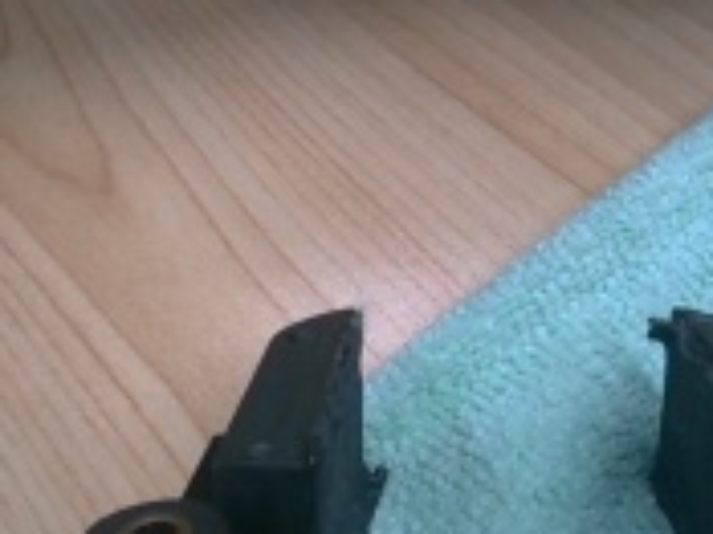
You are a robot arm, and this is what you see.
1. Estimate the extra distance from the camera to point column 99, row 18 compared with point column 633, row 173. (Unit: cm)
3.2 cm
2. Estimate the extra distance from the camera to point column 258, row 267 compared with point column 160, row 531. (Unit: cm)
6.3 cm
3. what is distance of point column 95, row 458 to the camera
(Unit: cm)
11.7 cm
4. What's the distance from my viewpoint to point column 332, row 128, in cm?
14.8 cm
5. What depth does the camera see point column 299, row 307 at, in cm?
12.8 cm
